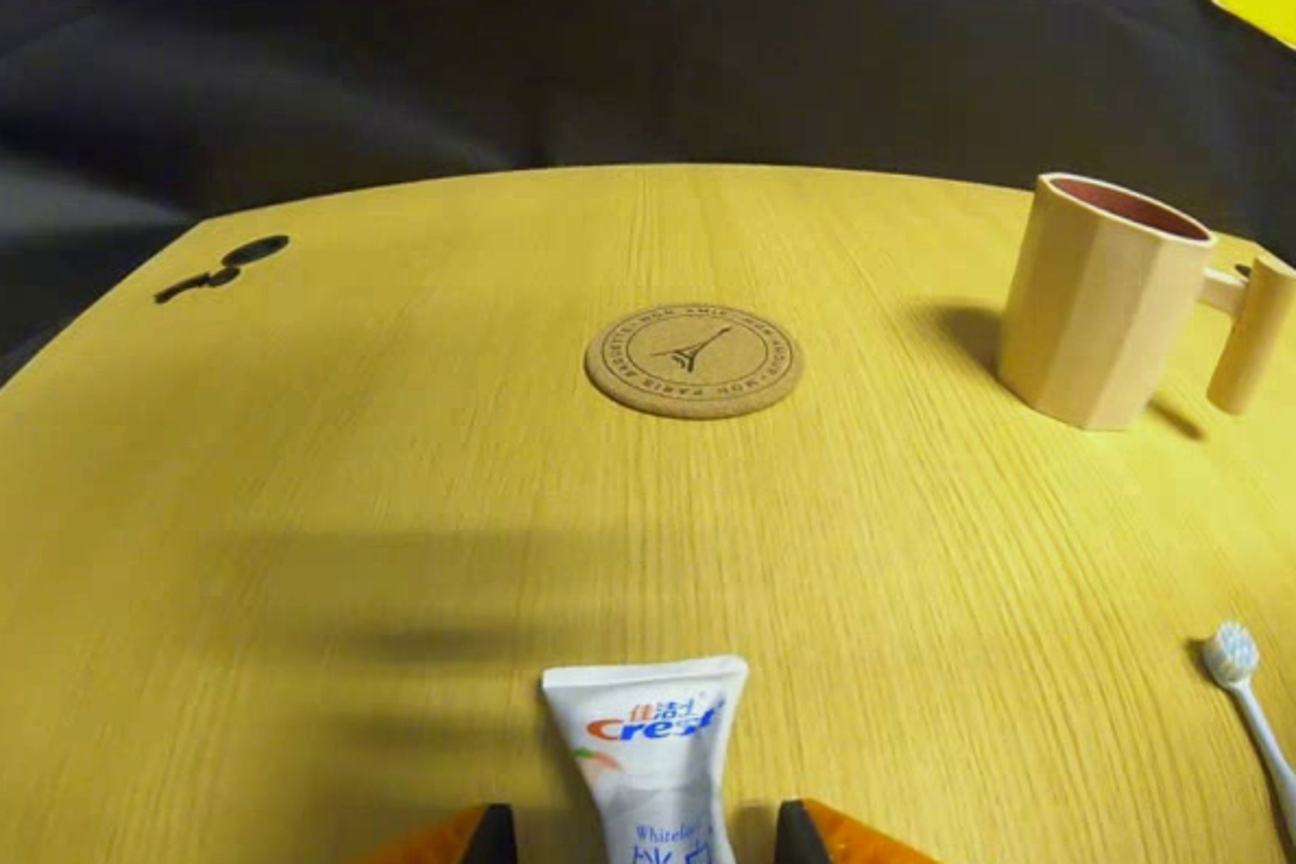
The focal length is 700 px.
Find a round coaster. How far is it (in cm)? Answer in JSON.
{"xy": [697, 363], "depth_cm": 28.2}
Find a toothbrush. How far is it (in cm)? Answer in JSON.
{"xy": [1229, 651], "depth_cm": 16.2}
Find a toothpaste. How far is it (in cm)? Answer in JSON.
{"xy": [646, 738], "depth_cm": 14.7}
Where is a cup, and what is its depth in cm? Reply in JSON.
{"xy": [1113, 276], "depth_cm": 19.9}
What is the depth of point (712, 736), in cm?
14.8
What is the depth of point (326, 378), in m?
0.282
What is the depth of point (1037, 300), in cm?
23.7
